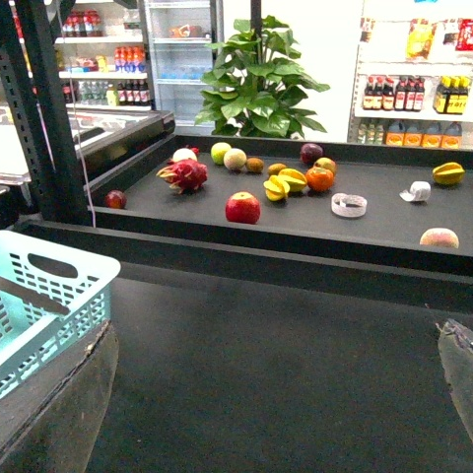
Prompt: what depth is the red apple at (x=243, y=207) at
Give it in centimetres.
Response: 102.1 centimetres.

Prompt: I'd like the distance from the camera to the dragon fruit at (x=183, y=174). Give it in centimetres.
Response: 119.8 centimetres.

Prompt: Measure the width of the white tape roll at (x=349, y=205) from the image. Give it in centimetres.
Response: 9.4 centimetres.

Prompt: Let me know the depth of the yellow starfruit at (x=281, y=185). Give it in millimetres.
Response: 1169 millimetres.

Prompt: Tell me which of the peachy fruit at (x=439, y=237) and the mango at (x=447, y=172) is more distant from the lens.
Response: The mango.

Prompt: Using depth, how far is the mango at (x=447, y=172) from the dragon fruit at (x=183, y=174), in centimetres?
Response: 82.5 centimetres.

